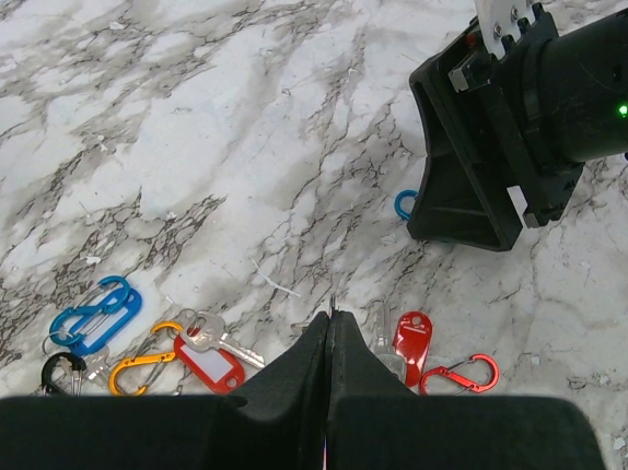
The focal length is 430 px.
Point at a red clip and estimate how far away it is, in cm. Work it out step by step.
Pixel: (448, 372)
Edge pixels: (423, 374), (499, 373)
Size in the image = √((499 − 423)² + (374 − 373)²) = 76 px
True size ≈ 4.8 cm
Distance from the camera = focal length × true size ÷ size in the image = 430 × 4.8 ÷ 76 = 27.2 cm
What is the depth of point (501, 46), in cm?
17.6
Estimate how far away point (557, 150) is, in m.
0.188
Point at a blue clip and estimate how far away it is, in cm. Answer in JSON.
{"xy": [84, 310], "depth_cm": 25.5}
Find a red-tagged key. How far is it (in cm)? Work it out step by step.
Pixel: (221, 372)
Edge pixels: (195, 374), (220, 350)
Size in the image = √((220 − 195)² + (374 − 350)²) = 35 px
True size ≈ 1.9 cm
Distance from the camera = focal length × true size ÷ size in the image = 430 × 1.9 ÷ 35 = 23.3 cm
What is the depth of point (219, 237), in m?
0.285
